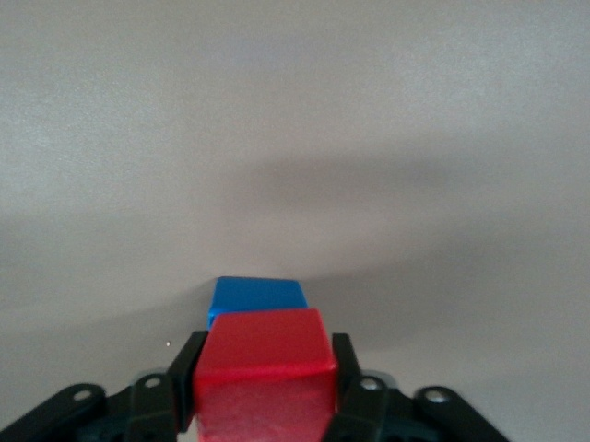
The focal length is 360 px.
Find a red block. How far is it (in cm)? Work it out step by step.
Location: (265, 375)
Endpoints: (194, 375), (336, 375)
Apparent span = 336 - 194 = 142 px
True span ≈ 5.1 cm
Depth = focal length · true span / apparent span = 360 · 5.1 / 142 = 12.9 cm
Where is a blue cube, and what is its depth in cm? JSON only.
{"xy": [236, 294], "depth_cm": 19.4}
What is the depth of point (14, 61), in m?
0.181
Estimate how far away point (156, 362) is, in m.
0.221
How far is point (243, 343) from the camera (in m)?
0.148
